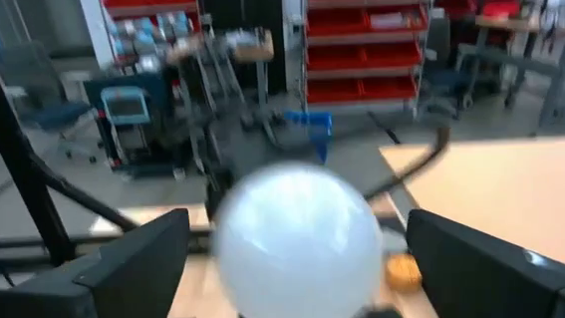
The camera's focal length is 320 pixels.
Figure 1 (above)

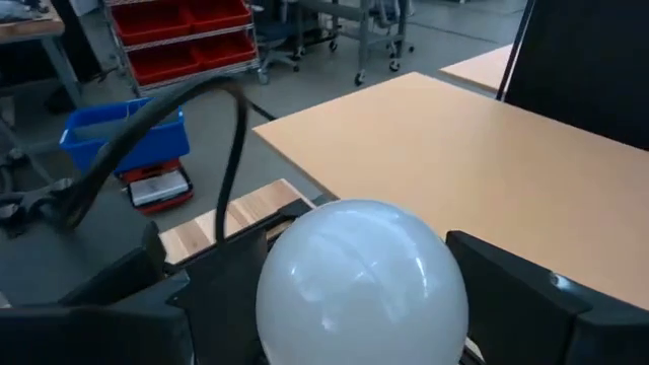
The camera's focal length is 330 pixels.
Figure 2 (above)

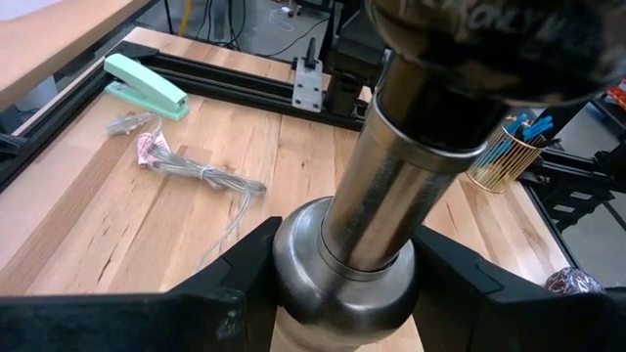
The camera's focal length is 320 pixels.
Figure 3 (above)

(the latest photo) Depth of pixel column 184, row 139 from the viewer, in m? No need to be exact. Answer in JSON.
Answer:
{"estimate_m": 0.5}
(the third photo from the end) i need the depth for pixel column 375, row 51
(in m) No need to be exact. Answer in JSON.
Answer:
{"estimate_m": 3.3}
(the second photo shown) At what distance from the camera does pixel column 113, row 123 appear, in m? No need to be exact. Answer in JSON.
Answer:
{"estimate_m": 1.7}
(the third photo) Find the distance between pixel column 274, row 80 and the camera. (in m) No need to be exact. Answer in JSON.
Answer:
{"estimate_m": 0.6}
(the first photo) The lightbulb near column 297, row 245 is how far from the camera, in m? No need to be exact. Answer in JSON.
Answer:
{"estimate_m": 0.1}
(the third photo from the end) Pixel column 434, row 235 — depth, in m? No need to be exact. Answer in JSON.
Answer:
{"estimate_m": 0.1}
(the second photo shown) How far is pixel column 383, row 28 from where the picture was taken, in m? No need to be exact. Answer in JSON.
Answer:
{"estimate_m": 3.8}
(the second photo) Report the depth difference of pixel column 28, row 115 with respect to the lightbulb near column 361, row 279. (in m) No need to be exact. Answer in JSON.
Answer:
{"estimate_m": 2.2}
